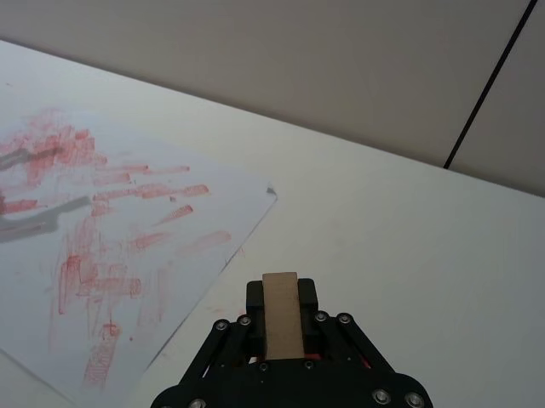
Input: At what distance from the camera does point (335, 154) appear?
Output: 345 mm
Input: Could you estimate how far point (157, 229) is from the camera?
Output: 264 mm
Input: depth of point (133, 319)
Output: 215 mm
Input: Please report the distance between the lens and point (101, 63).
Output: 443 mm
Input: Distance of point (396, 289) from the lens?
Output: 246 mm
Input: Straight-line distance, point (10, 240) to point (133, 319)?
Output: 122 mm
Input: Which object, point (10, 240) or point (352, 341), has more distance to the camera?
Output: point (10, 240)
